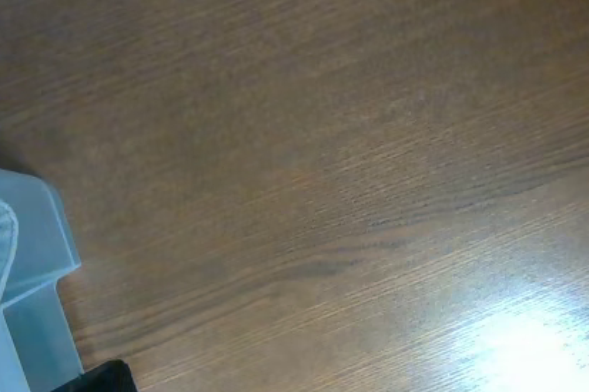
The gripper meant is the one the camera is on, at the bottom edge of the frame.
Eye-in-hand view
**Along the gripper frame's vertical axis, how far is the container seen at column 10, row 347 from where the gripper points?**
Go 2.8 inches down.

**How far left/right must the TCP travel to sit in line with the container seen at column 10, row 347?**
6.3 inches left, approximately.

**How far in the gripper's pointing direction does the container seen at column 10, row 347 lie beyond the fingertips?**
Still 3.7 inches.

